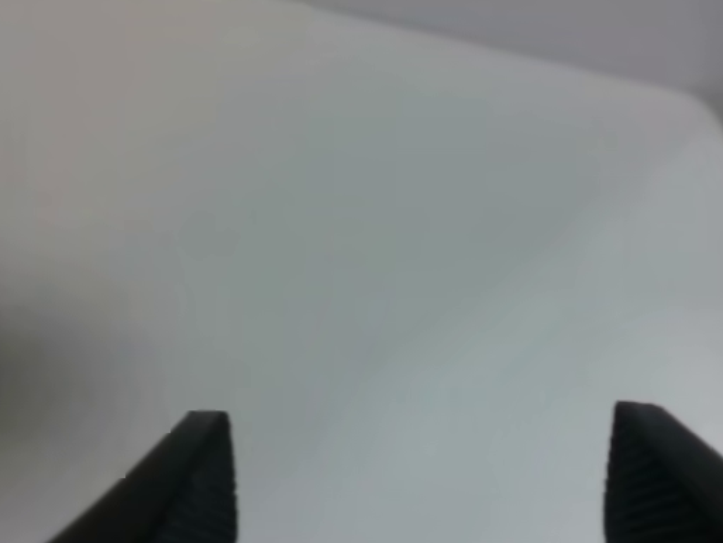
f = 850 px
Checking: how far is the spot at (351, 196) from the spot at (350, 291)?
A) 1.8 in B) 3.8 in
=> A
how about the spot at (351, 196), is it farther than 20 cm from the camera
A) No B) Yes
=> B
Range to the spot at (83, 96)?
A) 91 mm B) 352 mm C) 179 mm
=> B
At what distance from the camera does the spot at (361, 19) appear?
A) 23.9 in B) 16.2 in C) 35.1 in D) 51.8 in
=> B
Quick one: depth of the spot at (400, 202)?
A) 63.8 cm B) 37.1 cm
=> B
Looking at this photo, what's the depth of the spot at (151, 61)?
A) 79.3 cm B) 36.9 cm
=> B
